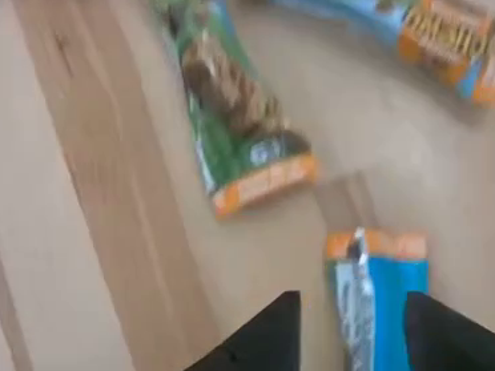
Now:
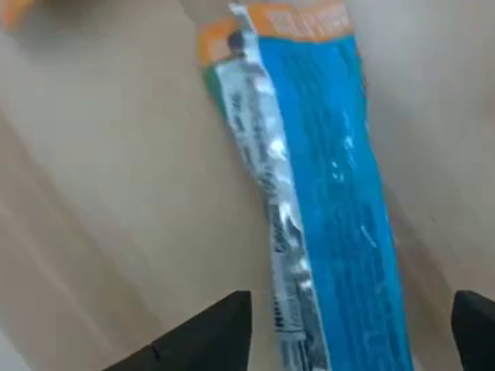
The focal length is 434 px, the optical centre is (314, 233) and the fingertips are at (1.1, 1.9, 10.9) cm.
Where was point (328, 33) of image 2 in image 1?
[411, 255]
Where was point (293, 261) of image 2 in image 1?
out of view
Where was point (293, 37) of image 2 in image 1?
[387, 253]
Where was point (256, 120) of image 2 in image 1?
[357, 307]
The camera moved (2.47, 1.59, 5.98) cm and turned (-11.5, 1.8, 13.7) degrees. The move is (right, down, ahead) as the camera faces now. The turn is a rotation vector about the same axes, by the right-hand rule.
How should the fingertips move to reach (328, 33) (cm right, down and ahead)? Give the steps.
In image 1: (411, 255)
Lens distortion: small
With the camera's turn undone = (411, 255) rotated by (11.5, -1.8, -13.7) degrees = (390, 146)
Shift in y = 146 - 33 = 113 px
Pixels from centre = 146 - 233 = -87 px
Depth = (focal length × move down - pixels from centre × move ahead) / shift = (434 × 1.59 - (-87) × 5.98) / 113 = (690.06 - (-520.26)) / 113 = 1210.32 / 113 = 10.7 cm
Right of the camera = (x - centre x) × depth / focal length = (328 - 314) × 10.7 / 434 = 0.3 cm
Down from the camera = (y - centre y) × depth / focal length = (33 - 233) × 10.7 / 434 = -4.9 cm
From the fingertips = (right, down, depth) - fingertips = (0.3, -4.9, 10.7) - (1.1, 1.9, 10.9) = (-0.8, -6.8, -0.2) cm
Would closing now pinch that exact spot? no
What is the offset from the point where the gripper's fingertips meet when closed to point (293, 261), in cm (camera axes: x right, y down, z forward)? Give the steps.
In image 1: out of view, so can't triangulate
Depth by eye ≈ 9.6 cm
Right of the camera = (x - centre x) × depth / focal length = (293 - 314) × 9.6 / 434 = -0.5 cm
Down from the camera = (y - centre y) × depth / focal length = (261 - 233) × 9.6 / 434 = 0.6 cm
From the fingertips = (right, down, depth) - fingertips = (-0.5, 0.6, 9.6) - (1.1, 1.9, 10.9) = (-1.6, -1.3, -1.3) cm
Would closing now pinch that exact spot? maybe
